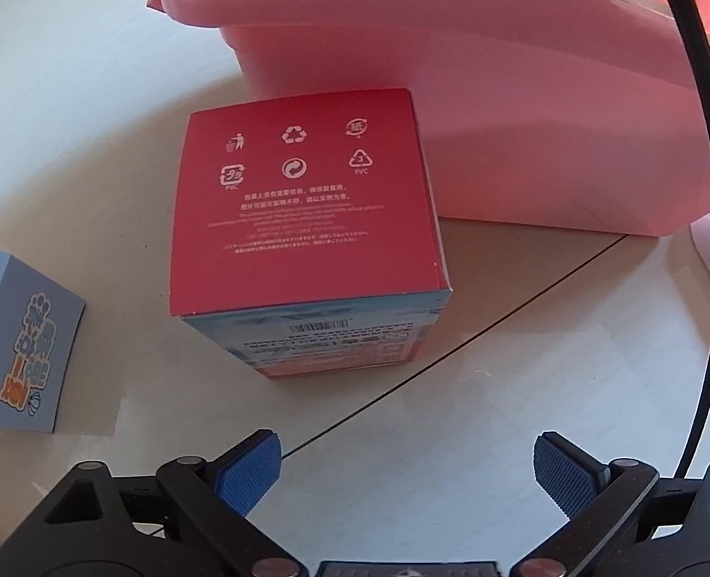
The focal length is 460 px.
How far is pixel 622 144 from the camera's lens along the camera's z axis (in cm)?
14.9

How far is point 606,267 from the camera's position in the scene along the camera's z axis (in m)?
0.229

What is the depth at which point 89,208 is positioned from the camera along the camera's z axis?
9.84 inches

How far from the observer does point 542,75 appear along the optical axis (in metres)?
0.119

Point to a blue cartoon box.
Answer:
(8, 342)

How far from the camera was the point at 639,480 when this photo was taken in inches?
2.97

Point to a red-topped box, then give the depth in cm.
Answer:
(308, 202), 11.8 cm

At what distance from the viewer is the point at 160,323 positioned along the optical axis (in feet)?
0.737

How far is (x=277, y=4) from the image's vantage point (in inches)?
3.62

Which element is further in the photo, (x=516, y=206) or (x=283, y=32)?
(x=516, y=206)

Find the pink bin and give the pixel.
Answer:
(517, 43)

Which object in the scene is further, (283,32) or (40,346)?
(40,346)

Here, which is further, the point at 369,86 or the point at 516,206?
the point at 516,206

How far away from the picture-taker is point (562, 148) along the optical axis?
15.9cm

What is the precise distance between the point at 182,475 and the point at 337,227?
0.070 m

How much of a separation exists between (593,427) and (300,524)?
0.154m

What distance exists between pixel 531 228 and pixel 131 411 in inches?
9.28

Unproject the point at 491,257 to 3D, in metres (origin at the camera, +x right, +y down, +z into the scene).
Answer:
(0.071, -0.017, 0.231)

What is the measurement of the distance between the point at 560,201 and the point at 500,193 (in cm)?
3.3

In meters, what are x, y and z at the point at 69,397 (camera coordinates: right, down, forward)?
(-0.161, 0.056, 0.213)
